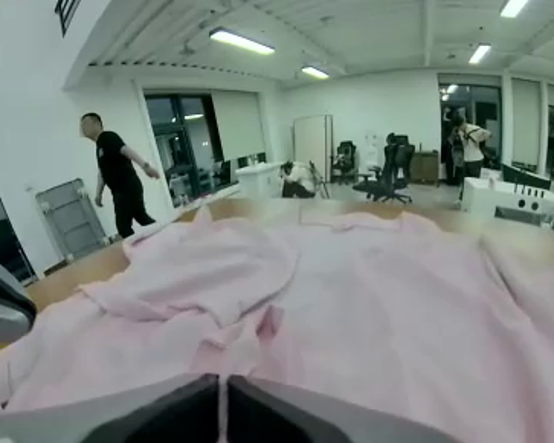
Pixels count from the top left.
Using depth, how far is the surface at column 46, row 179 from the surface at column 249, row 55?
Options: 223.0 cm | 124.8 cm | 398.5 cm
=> 398.5 cm
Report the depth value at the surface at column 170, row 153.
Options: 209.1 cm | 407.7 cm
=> 407.7 cm
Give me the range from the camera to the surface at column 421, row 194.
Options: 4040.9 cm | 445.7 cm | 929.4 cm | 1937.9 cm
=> 445.7 cm
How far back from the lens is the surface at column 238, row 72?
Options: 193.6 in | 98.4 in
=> 193.6 in
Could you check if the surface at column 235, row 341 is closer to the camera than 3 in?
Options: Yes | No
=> No
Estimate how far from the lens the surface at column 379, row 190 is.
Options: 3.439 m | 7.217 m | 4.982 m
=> 3.439 m
